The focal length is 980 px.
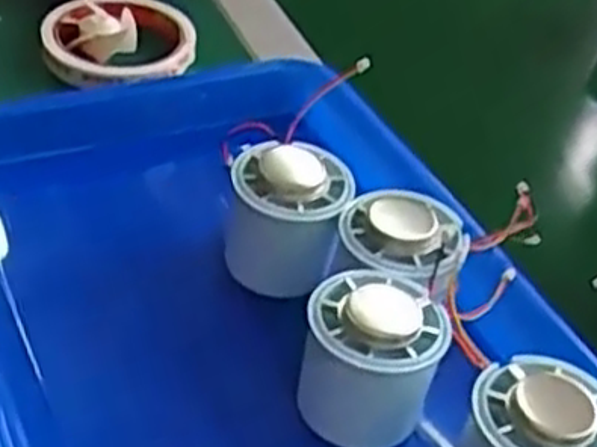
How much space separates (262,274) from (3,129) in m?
0.15

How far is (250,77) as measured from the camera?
0.55m

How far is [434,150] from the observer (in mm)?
1968

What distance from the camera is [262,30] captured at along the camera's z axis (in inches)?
28.62

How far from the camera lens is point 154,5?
2.074ft

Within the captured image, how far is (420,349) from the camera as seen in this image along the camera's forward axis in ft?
1.23

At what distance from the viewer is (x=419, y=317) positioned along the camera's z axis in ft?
1.27

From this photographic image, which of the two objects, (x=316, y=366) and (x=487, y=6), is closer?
(x=316, y=366)

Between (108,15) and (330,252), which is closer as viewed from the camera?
(330,252)

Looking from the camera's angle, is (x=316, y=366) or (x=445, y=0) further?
(x=445, y=0)

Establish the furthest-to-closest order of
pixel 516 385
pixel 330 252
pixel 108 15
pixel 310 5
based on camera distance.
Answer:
1. pixel 310 5
2. pixel 108 15
3. pixel 330 252
4. pixel 516 385

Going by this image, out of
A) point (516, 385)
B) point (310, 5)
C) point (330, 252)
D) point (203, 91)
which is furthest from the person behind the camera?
point (310, 5)

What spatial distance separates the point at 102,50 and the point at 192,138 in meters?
0.11

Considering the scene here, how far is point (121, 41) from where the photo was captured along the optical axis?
23.23 inches

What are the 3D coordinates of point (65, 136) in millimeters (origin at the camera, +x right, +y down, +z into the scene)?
(-120, -45, 503)

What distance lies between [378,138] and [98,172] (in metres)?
0.15

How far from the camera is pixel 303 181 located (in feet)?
1.45

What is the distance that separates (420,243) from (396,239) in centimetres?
1.0

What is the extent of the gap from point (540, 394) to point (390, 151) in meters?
0.18

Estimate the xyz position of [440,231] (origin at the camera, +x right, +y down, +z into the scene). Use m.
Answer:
(0.059, 0.004, 0.419)

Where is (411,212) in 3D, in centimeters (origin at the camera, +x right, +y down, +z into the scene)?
(4.9, -0.5, 43.4)

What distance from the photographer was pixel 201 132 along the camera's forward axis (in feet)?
1.74

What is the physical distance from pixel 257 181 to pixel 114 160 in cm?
10.7
